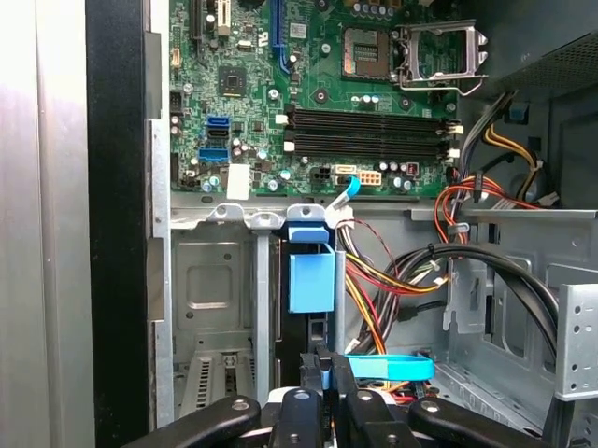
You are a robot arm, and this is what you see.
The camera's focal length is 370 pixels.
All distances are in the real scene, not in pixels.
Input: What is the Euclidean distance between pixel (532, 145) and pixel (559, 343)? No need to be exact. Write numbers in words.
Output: nine inches
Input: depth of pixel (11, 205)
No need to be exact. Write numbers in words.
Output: eleven inches
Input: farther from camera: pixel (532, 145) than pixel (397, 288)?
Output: yes
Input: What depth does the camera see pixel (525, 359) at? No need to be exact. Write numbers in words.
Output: ten inches
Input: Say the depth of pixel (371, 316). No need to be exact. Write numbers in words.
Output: ten inches
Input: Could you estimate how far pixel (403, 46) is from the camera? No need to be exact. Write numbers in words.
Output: twelve inches
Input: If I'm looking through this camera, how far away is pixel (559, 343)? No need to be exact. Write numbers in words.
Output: eight inches
